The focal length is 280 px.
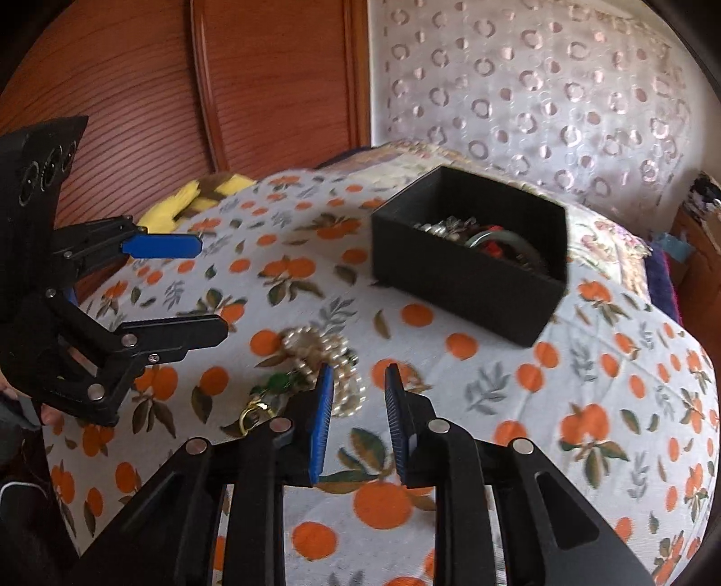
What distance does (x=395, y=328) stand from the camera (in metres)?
0.176

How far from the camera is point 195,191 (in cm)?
47.2

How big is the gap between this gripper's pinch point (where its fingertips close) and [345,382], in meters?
0.018

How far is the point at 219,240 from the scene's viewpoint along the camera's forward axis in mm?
265

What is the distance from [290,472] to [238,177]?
63.9 cm

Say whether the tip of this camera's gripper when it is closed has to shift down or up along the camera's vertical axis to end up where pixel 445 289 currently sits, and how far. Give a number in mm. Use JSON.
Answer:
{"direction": "up", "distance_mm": 46}

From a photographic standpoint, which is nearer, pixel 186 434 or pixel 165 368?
pixel 186 434

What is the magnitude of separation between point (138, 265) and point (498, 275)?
0.356m

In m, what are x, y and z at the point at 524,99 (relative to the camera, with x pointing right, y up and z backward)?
(1.072, 1.320, -1.180)

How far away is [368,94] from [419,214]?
2.201m

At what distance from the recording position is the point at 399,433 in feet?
0.262

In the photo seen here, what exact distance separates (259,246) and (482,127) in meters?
1.963

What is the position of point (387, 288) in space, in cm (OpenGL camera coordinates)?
(2.1, 1.2, -20.2)

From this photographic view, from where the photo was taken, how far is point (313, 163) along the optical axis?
1.060 metres

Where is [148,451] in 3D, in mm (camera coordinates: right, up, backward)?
(-130, -91, -116)

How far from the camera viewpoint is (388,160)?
3.400ft

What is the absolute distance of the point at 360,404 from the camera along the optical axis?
142mm

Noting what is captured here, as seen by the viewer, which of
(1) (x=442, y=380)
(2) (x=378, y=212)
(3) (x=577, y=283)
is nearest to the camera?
(1) (x=442, y=380)

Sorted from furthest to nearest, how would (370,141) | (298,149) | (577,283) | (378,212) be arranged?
(370,141), (298,149), (577,283), (378,212)

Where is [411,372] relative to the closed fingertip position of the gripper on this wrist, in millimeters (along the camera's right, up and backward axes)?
(29, -2, -25)

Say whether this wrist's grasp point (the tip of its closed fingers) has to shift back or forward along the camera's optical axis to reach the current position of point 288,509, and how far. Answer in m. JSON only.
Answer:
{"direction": "back", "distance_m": 0.026}

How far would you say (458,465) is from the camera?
0.060 m

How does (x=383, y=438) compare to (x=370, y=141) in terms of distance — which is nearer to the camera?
(x=383, y=438)

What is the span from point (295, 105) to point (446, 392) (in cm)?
109.4

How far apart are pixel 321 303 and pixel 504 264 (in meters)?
0.123

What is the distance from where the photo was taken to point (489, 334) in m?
0.168

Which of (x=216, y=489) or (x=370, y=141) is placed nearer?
(x=216, y=489)
